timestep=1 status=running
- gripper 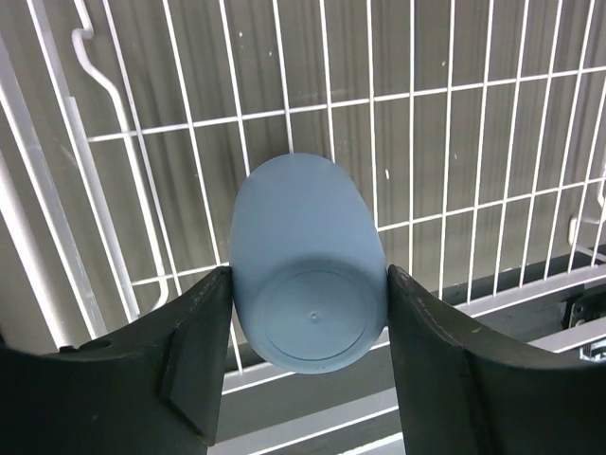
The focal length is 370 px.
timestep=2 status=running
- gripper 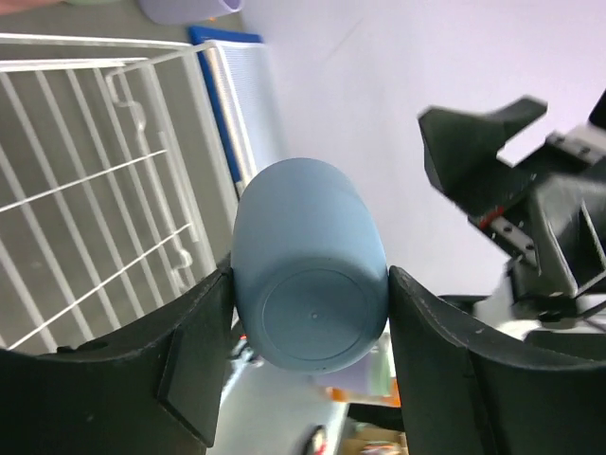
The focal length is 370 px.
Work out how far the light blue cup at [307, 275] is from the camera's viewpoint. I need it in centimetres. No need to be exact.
12

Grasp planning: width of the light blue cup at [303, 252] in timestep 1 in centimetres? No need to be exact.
6

